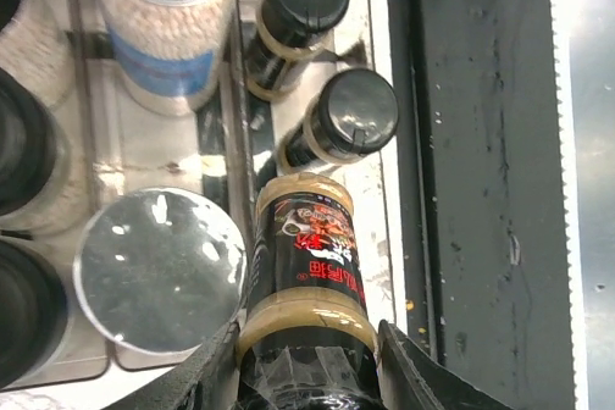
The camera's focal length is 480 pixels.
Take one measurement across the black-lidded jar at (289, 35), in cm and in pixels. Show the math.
Physical span ≈ 3.5 cm
Edges: (256, 27), (324, 45)
Apparent span = sqrt((324 - 256)^2 + (45 - 27)^2) = 70 px
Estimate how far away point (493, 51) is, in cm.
36.3
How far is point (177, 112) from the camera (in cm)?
30.0
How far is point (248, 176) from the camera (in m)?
0.32
